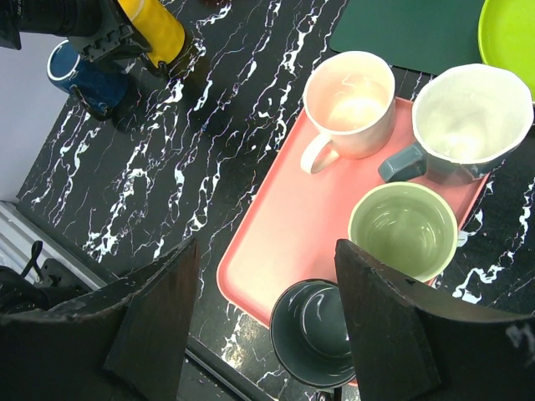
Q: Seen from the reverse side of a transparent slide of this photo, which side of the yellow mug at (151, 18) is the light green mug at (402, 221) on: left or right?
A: left
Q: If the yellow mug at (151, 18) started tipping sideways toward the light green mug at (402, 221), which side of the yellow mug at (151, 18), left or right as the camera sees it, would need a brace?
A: right
